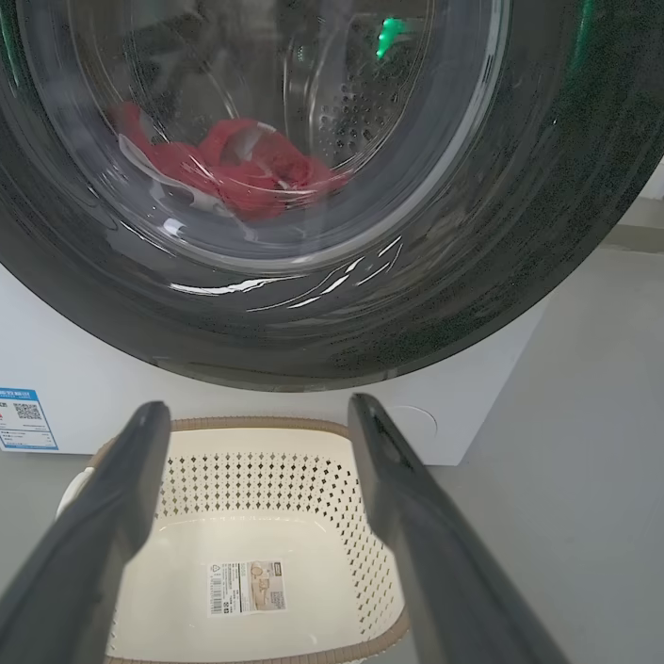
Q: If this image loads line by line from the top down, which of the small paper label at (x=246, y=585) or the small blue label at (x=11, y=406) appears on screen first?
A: the small blue label
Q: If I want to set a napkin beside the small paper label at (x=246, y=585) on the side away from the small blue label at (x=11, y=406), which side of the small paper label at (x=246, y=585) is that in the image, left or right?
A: right
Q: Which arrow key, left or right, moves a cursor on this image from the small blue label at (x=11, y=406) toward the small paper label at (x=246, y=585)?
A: right
